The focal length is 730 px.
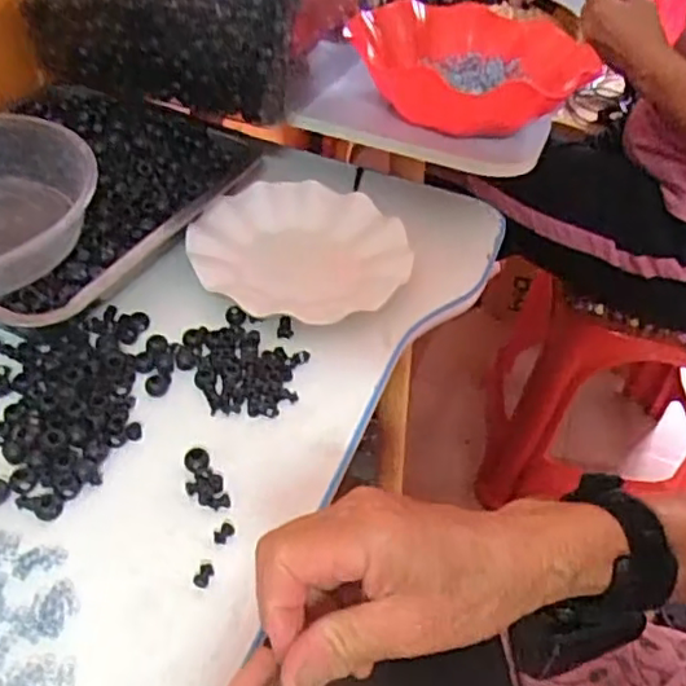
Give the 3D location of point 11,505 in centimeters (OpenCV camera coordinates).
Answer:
(-19.6, 9.6, 43.0)

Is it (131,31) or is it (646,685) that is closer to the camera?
(646,685)

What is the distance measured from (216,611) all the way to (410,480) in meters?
1.205

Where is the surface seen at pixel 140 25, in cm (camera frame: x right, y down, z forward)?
(-16.7, -26.2, 60.3)

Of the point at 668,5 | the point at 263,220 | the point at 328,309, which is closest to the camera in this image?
the point at 328,309

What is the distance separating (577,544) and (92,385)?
32.4 cm

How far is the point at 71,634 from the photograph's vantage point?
0.382 meters

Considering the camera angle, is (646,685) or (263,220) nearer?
(646,685)

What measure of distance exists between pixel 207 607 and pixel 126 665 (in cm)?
5.0

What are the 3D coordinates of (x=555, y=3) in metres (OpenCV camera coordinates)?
(0.289, -0.461, 1.001)

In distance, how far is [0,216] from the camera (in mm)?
546

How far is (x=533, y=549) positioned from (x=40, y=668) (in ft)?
0.824

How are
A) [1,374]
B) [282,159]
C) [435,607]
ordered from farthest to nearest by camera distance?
[282,159] > [1,374] > [435,607]

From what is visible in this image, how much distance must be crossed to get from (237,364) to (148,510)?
0.412ft

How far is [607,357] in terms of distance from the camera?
3.350 ft

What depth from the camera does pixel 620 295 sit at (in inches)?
35.75

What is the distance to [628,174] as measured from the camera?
84.2cm

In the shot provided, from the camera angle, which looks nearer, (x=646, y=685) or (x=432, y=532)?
(x=432, y=532)

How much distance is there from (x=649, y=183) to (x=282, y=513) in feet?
1.973

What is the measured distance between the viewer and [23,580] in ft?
1.313

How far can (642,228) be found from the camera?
830 millimetres

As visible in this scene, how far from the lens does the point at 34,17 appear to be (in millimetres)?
640

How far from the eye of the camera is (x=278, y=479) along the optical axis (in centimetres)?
46.7
